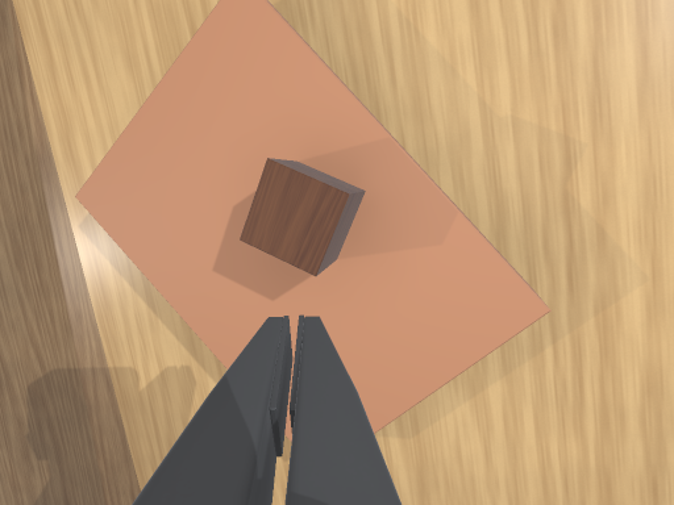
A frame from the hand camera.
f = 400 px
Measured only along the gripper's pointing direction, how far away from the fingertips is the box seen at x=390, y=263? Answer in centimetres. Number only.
7.8
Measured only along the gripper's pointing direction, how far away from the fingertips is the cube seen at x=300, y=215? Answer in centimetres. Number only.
6.3
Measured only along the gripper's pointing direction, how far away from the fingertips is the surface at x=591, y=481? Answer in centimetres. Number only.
4.4
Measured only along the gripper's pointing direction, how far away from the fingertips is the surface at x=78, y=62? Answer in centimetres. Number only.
19.6
